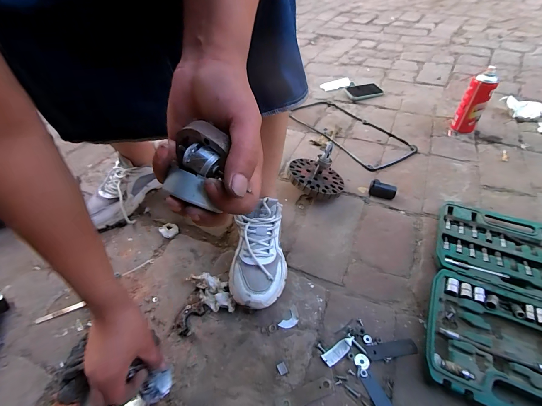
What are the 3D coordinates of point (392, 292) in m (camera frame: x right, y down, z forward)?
(0.223, 0.164, 0.519)

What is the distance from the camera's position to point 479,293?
0.466m

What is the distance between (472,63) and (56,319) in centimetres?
174.1

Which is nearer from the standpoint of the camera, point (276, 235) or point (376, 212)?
point (276, 235)

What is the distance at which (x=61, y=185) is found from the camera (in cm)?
29.7

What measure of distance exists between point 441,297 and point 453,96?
89.5 centimetres

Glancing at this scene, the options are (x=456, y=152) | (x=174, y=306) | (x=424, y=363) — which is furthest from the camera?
(x=456, y=152)

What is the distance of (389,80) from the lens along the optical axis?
46.36 inches

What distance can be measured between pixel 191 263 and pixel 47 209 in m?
0.317

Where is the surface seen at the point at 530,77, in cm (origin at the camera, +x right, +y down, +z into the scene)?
(102.4, -49.6, 111.6)

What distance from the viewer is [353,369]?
1.401ft

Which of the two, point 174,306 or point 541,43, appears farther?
point 541,43

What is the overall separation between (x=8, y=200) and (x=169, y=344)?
32.1 centimetres

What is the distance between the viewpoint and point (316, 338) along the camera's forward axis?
1.519ft

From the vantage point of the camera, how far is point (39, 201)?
0.926 ft

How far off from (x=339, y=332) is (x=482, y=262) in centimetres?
29.4

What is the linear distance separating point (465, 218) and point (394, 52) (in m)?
1.159

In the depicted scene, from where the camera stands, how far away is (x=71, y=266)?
1.015ft

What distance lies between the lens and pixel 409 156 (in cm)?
79.5

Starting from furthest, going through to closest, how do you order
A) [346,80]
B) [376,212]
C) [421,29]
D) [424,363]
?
[421,29] > [346,80] > [376,212] > [424,363]

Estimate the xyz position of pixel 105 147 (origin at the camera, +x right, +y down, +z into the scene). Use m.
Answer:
(-0.499, -0.168, 0.854)

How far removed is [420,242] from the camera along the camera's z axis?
1.920ft

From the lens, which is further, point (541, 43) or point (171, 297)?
point (541, 43)
